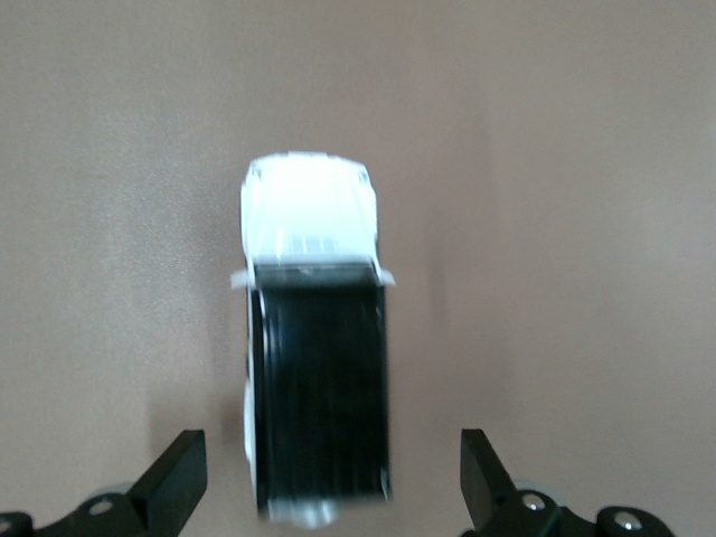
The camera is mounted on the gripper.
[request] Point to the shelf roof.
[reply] I can't find the shelf roof in this picture.
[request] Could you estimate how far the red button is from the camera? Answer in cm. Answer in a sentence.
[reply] No red button in view, so I can't say.
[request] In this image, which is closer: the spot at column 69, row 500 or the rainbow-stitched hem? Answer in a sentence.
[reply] I can't see the rainbow-stitched hem here.
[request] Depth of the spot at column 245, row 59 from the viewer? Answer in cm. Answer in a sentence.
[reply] In camera coordinates, the spot at column 245, row 59 has a depth of 17.4 centimeters.
